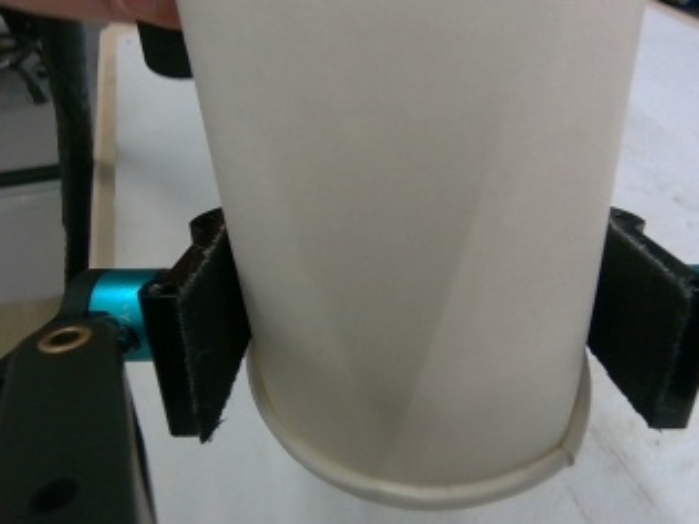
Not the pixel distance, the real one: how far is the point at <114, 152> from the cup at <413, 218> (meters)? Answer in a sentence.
Measured in 3D, the distance from the point at <114, 152> to the cup at <413, 218> is 0.303 m.
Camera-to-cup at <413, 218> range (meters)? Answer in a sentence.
The distance between the lens and the cup at <413, 218> is 0.061 m.
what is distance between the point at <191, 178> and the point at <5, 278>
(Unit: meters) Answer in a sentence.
The actual distance between the point at <191, 178> and the point at <5, 278> is close to 1.047 m.
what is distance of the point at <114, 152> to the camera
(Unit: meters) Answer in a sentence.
The point at <114, 152> lies at roughly 0.312 m from the camera.
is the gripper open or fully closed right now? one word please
open
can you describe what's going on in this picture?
a white paper cup is upside down between two black gripper pads, with its rim facing the bottom of the photo. there's a whitish surface behind it, and part of a person's hand shows at the top left. some dark, blurry stuff is visible in the background on the left.
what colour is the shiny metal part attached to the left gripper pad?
bright teal blue
